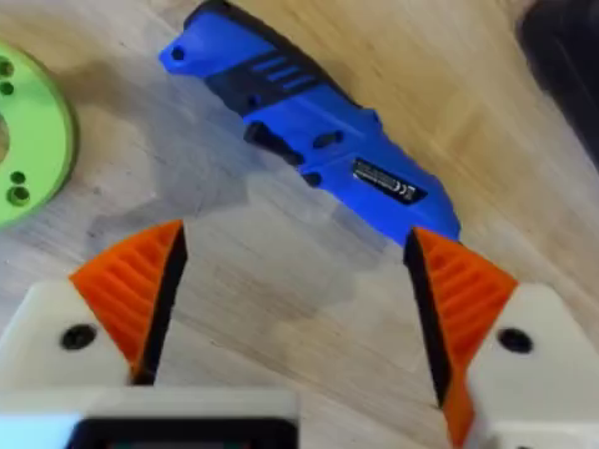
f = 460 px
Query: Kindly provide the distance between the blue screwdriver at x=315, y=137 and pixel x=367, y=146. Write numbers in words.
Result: thirty millimetres
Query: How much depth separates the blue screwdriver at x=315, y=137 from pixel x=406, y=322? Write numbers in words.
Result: one hundred three millimetres
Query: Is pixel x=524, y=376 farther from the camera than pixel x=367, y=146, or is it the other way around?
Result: pixel x=367, y=146
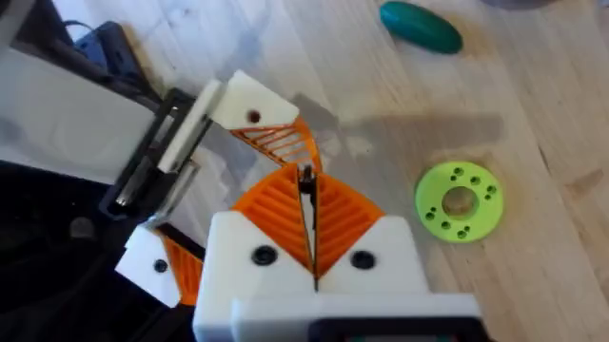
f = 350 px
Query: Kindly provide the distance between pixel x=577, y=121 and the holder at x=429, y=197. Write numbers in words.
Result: one hundred sixty-nine millimetres
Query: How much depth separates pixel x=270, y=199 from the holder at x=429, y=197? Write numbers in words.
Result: two hundred thirteen millimetres
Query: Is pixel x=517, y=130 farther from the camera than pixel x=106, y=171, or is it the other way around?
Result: pixel x=517, y=130
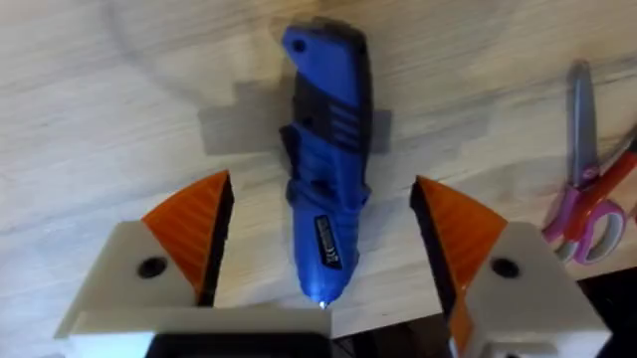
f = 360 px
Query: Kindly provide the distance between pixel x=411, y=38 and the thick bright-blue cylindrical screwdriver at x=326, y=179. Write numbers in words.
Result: ninety-nine millimetres
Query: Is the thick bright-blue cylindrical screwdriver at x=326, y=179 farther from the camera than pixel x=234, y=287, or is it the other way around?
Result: pixel x=234, y=287
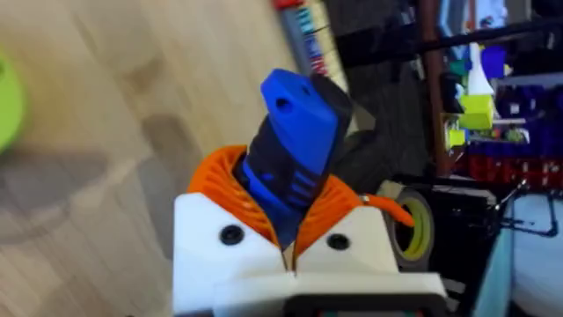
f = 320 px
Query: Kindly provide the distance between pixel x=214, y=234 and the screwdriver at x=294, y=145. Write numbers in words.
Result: fifty millimetres
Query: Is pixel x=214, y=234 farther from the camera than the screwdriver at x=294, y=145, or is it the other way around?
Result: the screwdriver at x=294, y=145
